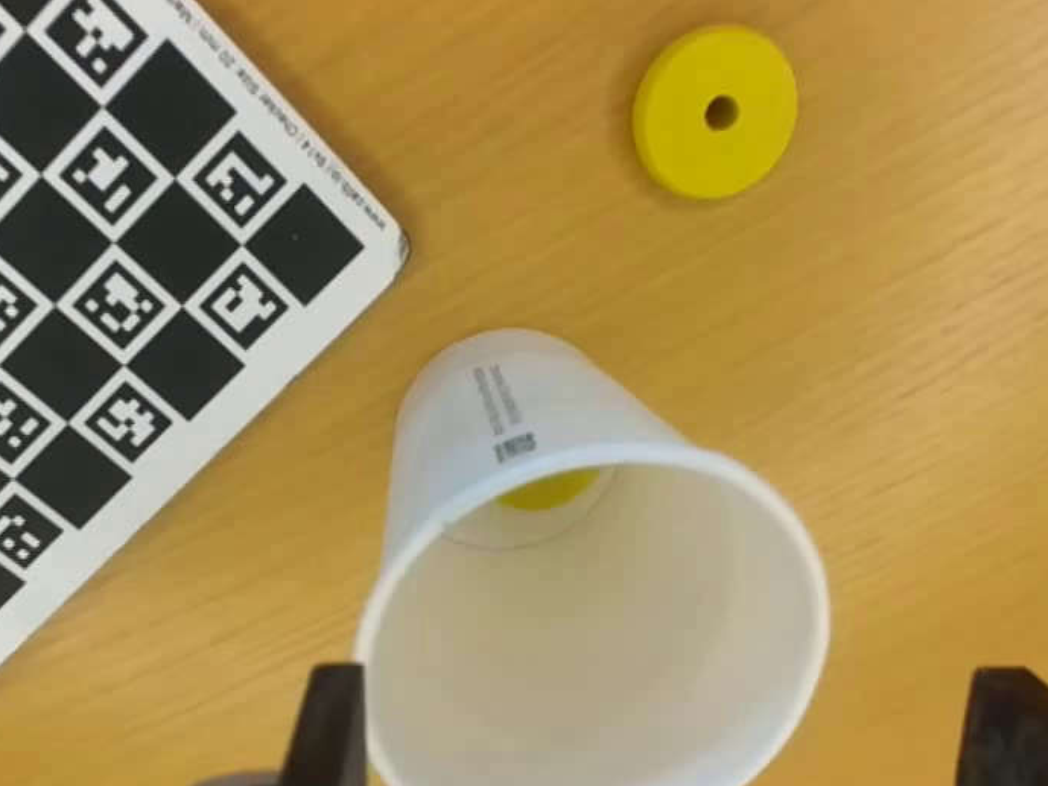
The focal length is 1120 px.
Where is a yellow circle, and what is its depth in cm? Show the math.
Pixel: (720, 85)
Edges: (633, 112), (796, 112)
Apparent span = 796 - 633 = 163 px
Actual span ≈ 3.7 cm
Distance from the camera = focal length * actual span / apparent span = 1120 * 3.7 / 163 = 25.4 cm
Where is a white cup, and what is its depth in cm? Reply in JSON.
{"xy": [598, 622], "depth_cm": 26.3}
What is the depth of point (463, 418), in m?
0.219
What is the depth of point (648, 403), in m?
0.296
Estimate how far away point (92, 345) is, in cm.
25.9
